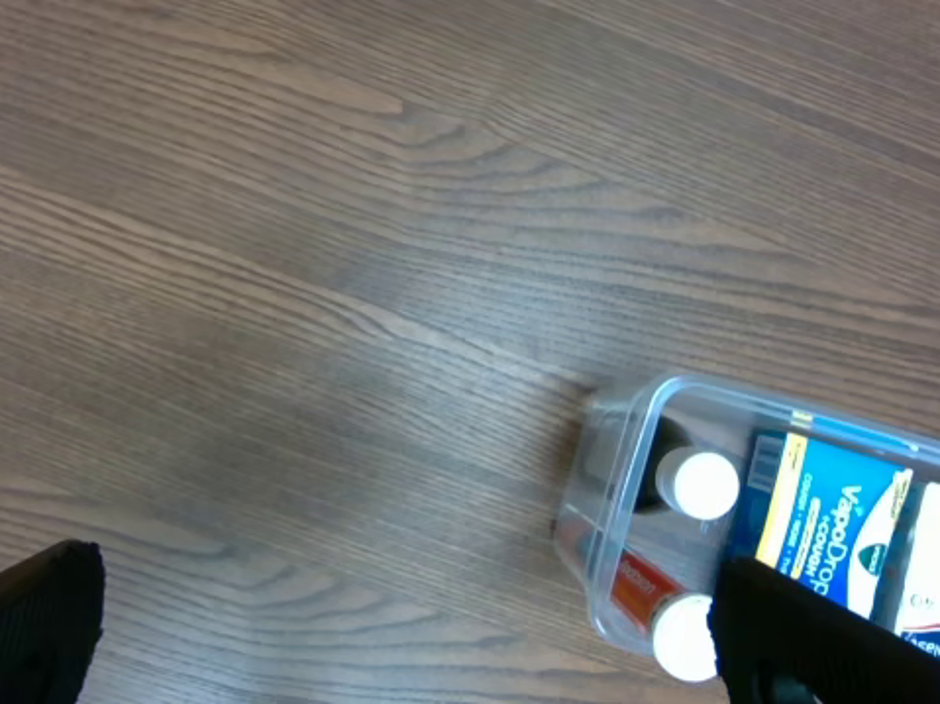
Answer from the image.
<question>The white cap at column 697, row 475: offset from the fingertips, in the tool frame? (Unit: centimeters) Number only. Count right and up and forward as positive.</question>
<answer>(+12.7, -9.7, +15.4)</answer>
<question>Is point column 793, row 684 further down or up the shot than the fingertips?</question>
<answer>down</answer>
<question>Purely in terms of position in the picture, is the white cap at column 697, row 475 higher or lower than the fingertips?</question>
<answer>higher</answer>
